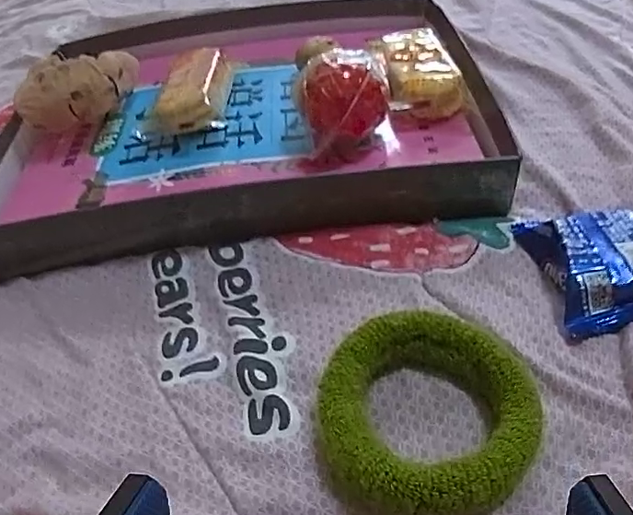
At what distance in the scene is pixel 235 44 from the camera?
433 millimetres

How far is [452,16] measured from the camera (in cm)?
44.7

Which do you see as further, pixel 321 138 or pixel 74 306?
pixel 321 138

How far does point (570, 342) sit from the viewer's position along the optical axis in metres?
0.210

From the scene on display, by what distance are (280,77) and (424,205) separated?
17.3 centimetres

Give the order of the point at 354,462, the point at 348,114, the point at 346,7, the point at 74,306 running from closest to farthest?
the point at 354,462, the point at 74,306, the point at 348,114, the point at 346,7

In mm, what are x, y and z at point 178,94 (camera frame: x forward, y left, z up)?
(331, 84, 100)

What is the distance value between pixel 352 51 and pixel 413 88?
1.75 inches

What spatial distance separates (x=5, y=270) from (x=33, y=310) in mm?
41

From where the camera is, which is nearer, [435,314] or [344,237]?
[435,314]

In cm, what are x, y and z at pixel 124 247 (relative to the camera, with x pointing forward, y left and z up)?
(27.9, 9.8, 0.7)

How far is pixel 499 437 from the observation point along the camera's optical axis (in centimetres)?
16.7

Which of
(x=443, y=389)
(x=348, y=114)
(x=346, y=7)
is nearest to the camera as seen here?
(x=443, y=389)

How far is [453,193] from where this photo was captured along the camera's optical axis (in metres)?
0.272

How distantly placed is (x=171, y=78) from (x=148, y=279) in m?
0.153

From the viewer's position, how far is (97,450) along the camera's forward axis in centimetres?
19.7

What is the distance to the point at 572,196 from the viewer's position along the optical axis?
0.283 meters

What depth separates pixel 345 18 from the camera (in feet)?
1.406

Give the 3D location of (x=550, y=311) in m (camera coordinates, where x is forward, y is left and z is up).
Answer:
(0.226, -0.099, -0.022)

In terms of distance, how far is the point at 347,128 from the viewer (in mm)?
296

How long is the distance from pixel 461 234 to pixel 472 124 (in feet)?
0.303

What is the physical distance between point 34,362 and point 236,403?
10.3 cm
